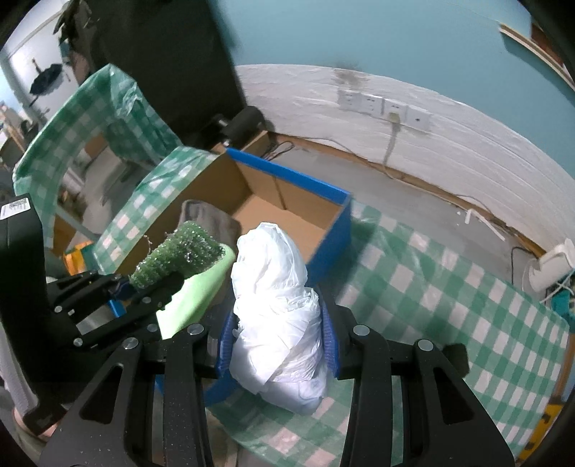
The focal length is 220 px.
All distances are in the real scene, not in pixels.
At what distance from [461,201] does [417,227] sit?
0.827 feet

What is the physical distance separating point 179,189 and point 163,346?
49.0 cm

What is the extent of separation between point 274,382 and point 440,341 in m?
0.29

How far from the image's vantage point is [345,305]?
0.27 metres

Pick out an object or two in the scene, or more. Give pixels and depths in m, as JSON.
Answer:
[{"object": "crumpled white plastic bag", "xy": [277, 305], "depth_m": 0.089}]

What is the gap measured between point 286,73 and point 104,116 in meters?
0.67

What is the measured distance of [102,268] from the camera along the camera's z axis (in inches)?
16.00

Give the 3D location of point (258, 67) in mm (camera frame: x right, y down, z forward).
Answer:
(-81, -691, 739)

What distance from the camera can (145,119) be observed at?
0.49 m

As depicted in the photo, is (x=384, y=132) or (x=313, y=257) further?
(x=384, y=132)

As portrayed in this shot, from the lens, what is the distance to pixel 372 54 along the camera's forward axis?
0.46 m

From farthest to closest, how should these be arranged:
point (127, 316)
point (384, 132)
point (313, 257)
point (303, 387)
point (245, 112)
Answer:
1. point (245, 112)
2. point (384, 132)
3. point (313, 257)
4. point (127, 316)
5. point (303, 387)

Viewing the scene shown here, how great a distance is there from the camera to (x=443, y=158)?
59.4 cm

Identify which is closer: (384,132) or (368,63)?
(368,63)

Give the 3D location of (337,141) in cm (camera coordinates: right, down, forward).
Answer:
(25.1, -38.8, 86.7)

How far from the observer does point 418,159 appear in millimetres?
678

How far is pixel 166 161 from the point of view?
0.53 metres

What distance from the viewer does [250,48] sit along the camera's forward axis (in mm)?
664
